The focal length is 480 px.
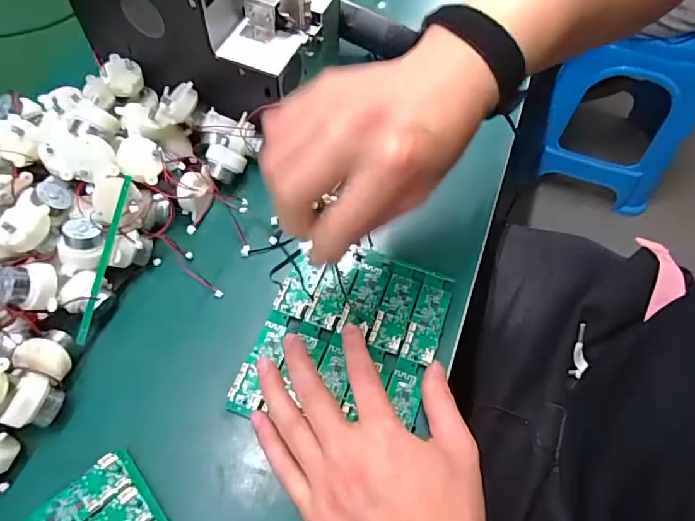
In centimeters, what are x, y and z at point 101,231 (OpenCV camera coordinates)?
(-17.2, -2.0, 33.4)

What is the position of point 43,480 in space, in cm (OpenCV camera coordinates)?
(-18.4, 13.3, 29.1)

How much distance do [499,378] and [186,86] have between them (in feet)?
1.268

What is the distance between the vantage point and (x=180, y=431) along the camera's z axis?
12.21 inches

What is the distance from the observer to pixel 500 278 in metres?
0.498

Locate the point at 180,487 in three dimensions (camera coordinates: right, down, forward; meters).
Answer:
(-0.101, 0.138, 0.291)

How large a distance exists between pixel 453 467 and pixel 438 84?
0.209 metres

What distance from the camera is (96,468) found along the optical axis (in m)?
0.291

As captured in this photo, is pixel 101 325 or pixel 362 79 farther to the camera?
pixel 101 325

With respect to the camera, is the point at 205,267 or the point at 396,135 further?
the point at 205,267

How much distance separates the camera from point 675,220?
149.9cm

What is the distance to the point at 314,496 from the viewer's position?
270 millimetres

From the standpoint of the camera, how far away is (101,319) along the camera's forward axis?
0.344m

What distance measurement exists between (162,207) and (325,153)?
7.48 inches

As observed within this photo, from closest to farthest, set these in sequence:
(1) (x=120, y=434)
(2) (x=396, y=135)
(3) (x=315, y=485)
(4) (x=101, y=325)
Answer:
(2) (x=396, y=135) → (3) (x=315, y=485) → (1) (x=120, y=434) → (4) (x=101, y=325)

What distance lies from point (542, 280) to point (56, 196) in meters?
0.432

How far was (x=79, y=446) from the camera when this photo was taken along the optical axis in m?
0.301

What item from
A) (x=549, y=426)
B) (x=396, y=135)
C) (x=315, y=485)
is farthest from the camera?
(x=549, y=426)

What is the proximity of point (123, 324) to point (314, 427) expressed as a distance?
16.6cm

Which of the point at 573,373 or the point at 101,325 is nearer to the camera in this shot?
the point at 101,325

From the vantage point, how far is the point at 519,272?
1.609 feet

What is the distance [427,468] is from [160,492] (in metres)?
0.161

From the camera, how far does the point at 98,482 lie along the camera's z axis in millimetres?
287
